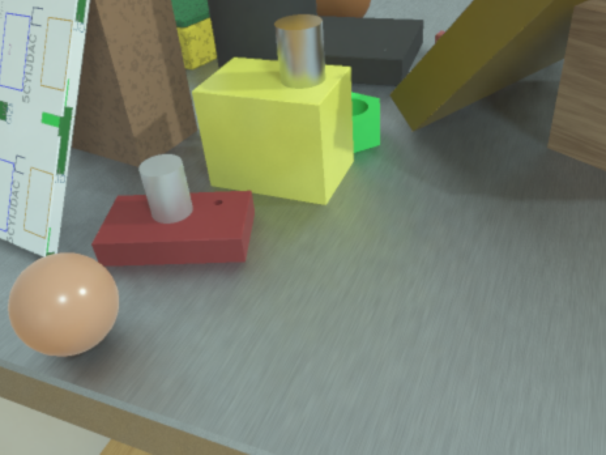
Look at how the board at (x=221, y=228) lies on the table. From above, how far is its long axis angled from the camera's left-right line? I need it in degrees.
3
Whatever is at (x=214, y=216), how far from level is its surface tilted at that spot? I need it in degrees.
0
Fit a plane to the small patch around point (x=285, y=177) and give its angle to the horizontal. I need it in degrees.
90
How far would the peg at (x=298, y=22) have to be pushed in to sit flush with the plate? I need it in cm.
2.9
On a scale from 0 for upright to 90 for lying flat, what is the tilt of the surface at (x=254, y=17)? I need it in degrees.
0
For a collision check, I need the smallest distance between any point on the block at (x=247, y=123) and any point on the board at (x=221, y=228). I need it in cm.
1.6
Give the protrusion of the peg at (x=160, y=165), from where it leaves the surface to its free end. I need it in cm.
2.7
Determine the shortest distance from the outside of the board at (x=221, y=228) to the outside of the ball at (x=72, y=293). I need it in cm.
2.6
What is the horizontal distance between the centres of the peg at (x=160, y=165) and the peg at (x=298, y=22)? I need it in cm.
8.3
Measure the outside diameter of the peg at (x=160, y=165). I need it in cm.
2.0
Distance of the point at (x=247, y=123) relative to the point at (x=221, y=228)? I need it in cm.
5.8
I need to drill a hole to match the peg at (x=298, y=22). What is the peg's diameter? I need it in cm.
2.3
